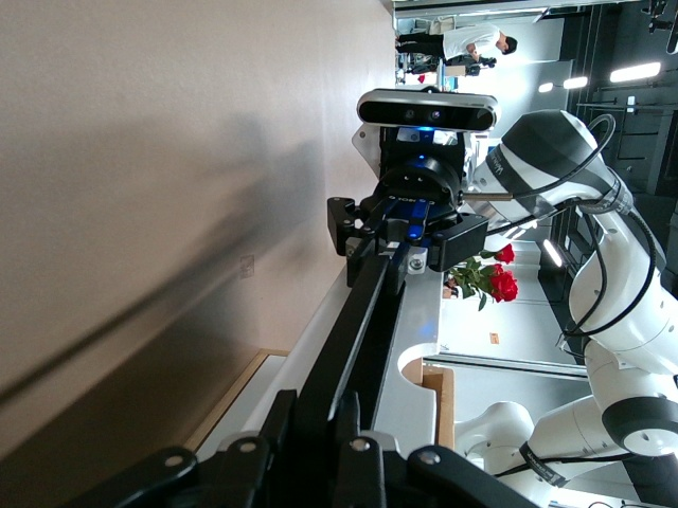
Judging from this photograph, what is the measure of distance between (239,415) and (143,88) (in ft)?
0.891

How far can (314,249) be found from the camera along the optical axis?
62.3 centimetres

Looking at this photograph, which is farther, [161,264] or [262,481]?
[161,264]

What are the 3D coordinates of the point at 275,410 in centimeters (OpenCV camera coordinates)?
(-2.3, 5.3, 14.4)

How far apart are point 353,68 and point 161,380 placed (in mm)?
687

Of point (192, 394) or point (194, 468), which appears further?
point (192, 394)

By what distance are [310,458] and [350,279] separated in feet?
0.467

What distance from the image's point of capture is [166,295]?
297 mm

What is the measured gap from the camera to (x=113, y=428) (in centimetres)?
25.5

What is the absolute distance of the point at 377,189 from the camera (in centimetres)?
33.2

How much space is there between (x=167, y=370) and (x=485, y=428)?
2.466ft

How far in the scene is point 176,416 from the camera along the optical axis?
1.038 ft

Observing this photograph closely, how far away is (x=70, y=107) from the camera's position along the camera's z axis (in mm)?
215

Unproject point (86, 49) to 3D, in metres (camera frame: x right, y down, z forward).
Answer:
(-0.140, -0.114, 0.222)

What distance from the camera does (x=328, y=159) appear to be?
672 millimetres

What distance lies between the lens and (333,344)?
16.7cm

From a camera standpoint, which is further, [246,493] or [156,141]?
[156,141]
